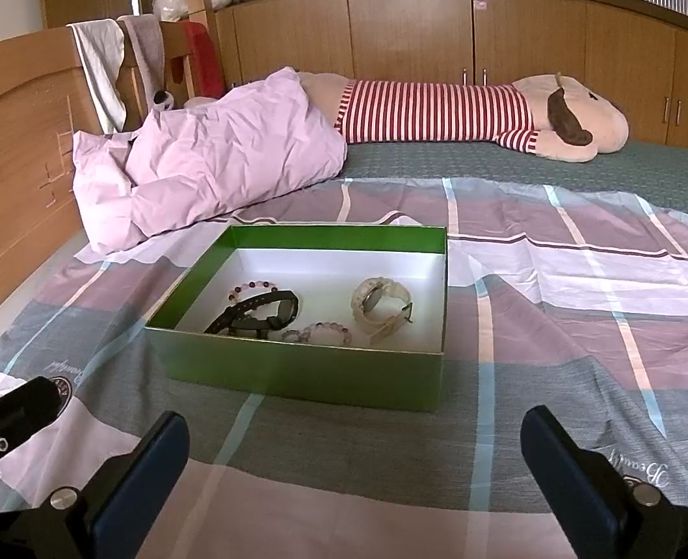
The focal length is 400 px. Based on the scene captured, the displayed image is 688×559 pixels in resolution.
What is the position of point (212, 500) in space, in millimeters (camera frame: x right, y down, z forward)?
(-104, 170, 265)

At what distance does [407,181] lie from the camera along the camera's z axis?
0.75 meters

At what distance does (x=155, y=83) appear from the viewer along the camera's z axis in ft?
2.78

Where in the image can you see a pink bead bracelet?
[252, 289]

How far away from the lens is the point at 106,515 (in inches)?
2.35

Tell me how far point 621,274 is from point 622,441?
11.06 inches

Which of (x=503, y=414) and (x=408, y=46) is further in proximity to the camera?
(x=408, y=46)

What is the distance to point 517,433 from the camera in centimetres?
29.0

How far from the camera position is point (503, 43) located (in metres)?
1.02

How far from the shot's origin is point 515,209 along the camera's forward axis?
0.62m

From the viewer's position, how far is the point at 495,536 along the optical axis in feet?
0.72

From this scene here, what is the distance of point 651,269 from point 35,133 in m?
1.05

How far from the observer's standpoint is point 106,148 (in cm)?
66.3

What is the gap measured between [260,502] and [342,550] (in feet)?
0.24

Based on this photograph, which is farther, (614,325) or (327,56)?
(327,56)

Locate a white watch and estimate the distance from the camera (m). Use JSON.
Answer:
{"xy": [379, 301], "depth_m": 0.433}

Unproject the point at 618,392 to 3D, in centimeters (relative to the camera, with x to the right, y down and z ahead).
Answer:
(24.0, 9.6, 28.1)

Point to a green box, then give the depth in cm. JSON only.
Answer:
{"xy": [298, 375], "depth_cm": 32.7}

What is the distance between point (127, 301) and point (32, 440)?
9.01 inches

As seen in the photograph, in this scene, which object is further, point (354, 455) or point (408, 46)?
point (408, 46)
